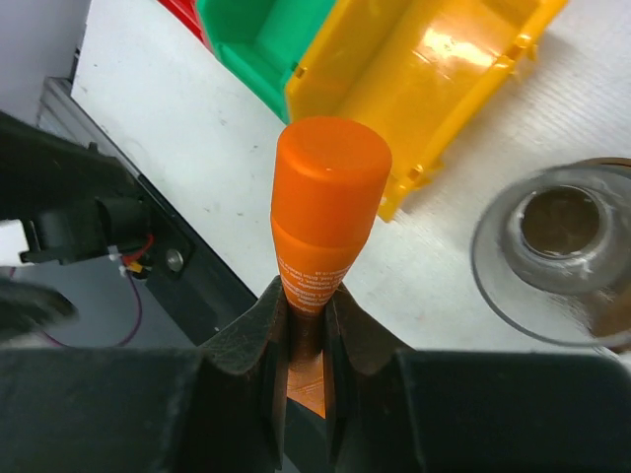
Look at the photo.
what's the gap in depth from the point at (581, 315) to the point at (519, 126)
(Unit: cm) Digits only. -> 9.9
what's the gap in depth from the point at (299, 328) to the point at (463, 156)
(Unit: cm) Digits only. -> 17.9
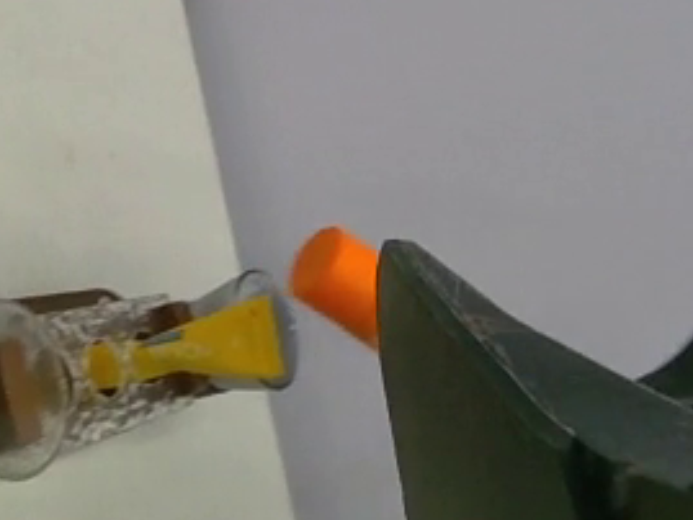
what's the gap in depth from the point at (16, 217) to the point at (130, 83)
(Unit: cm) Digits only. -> 17.9
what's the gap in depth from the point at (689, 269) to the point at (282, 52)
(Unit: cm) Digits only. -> 14.1
